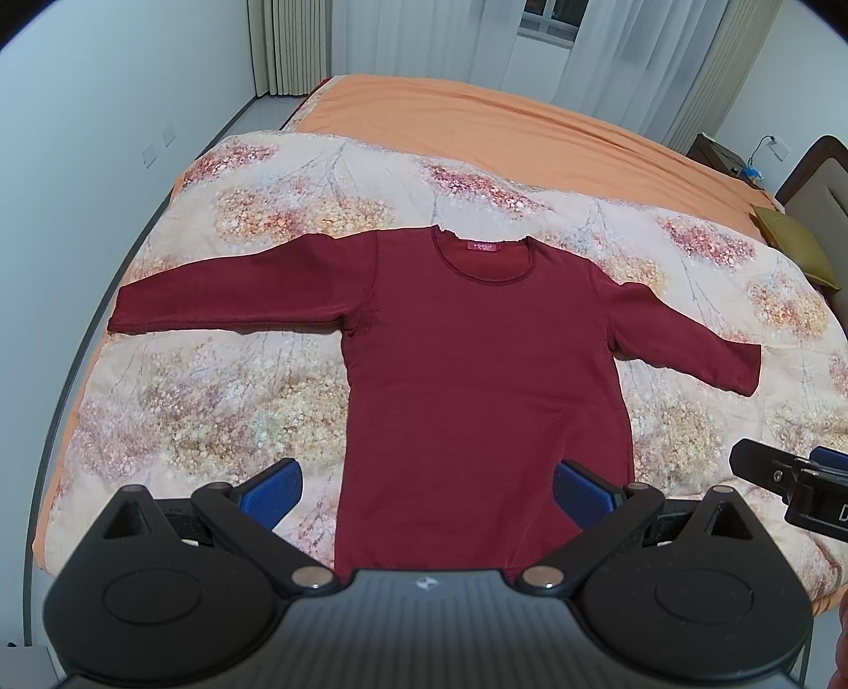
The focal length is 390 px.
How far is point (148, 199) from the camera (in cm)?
138.4
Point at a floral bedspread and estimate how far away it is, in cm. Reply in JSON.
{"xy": [175, 412], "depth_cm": 43.9}
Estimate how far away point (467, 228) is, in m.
0.642
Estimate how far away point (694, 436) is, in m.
0.521
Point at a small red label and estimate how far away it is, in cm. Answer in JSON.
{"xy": [472, 245], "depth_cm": 62.6}
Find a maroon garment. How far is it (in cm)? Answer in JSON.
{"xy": [478, 350], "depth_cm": 54.5}
